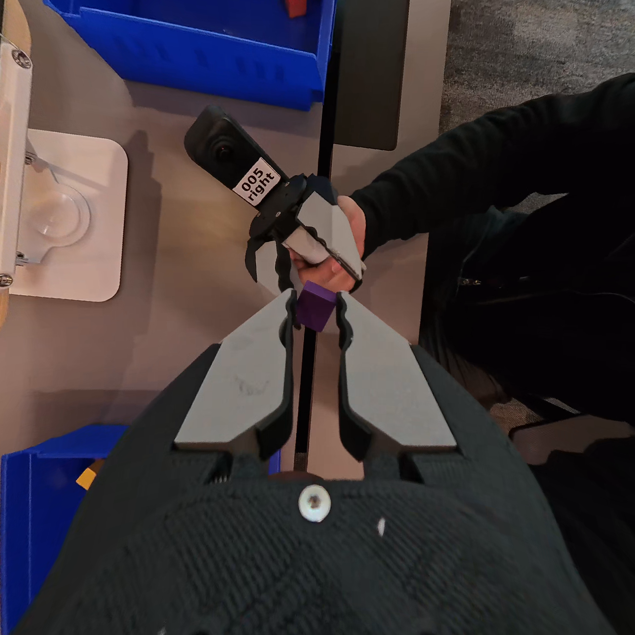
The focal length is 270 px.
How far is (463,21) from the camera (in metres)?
1.15

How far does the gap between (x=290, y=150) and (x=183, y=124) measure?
0.15 metres

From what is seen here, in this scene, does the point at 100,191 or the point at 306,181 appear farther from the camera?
the point at 100,191

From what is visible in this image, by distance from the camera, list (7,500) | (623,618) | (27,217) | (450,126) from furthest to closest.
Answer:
(450,126), (27,217), (7,500), (623,618)

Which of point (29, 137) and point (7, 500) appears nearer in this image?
point (7, 500)

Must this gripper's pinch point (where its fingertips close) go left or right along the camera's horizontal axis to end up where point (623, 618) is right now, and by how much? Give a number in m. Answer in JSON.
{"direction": "right", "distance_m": 0.197}

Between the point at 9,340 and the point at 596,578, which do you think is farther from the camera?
the point at 9,340

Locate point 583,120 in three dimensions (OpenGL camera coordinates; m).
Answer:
(0.300, 0.222, -0.300)

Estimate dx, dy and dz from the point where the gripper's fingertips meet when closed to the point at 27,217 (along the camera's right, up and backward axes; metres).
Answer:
(-0.396, 0.122, -0.211)

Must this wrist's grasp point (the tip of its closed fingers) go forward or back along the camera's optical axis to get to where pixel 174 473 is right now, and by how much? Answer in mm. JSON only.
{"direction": "back", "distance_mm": 95}

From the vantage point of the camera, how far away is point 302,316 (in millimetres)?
153

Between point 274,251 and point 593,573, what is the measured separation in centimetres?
33.0

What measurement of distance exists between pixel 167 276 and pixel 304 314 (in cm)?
32.0

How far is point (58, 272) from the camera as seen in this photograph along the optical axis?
37.3 cm

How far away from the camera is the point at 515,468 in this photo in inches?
2.32

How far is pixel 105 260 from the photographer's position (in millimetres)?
377

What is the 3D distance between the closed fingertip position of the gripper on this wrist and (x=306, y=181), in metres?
0.13

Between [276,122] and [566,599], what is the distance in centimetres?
48.8

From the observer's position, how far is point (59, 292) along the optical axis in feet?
1.23

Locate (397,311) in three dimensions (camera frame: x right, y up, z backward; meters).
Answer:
(0.123, 0.009, -0.412)

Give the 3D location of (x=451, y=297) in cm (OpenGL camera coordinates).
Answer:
(28.9, 4.2, -57.3)

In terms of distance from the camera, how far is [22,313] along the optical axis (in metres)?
0.38

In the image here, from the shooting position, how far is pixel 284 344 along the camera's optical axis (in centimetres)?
9.7

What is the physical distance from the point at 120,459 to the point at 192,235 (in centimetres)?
38.5

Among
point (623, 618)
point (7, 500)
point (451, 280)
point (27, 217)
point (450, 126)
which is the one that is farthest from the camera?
point (450, 126)

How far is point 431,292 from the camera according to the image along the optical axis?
603mm

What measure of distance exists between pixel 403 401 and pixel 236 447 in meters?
0.04
